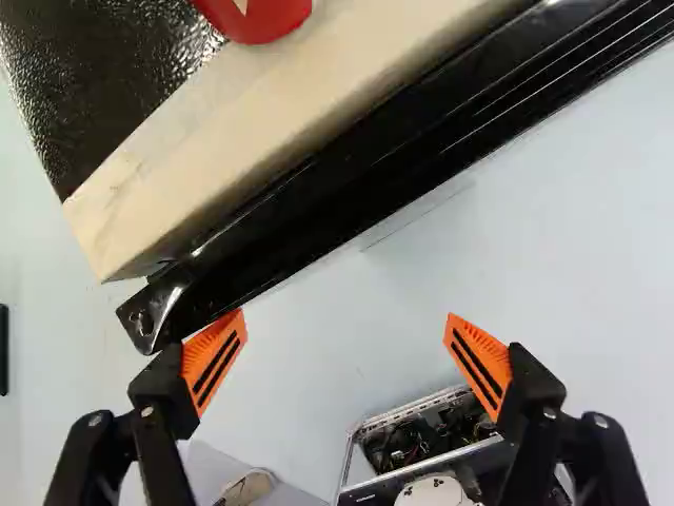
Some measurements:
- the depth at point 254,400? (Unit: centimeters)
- Roughly 101.0 centimeters.
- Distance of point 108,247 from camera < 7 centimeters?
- Nope.
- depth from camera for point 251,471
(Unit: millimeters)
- Roughly 1084 millimeters.
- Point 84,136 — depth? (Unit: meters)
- Roughly 0.137 meters.
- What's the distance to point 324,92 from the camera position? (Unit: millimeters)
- Roughly 111 millimeters.
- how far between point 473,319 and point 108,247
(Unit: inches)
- Roughly 37.2 inches.
